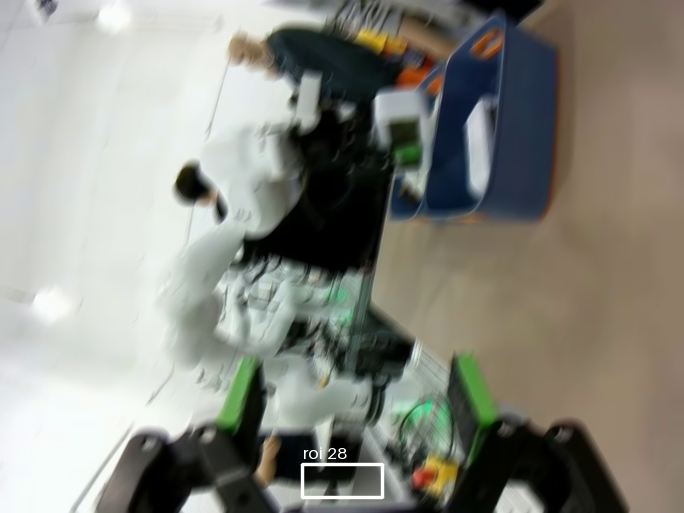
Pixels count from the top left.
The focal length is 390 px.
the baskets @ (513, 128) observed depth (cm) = 39.4
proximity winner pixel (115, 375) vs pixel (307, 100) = pixel (307, 100)
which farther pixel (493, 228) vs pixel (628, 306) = pixel (493, 228)
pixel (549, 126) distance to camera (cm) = 40.8
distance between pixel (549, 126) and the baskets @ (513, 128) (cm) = 6.3
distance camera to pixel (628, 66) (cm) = 28.4
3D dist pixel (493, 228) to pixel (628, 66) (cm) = 31.4
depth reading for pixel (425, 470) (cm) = 72.0
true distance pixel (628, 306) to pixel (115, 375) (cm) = 519.8
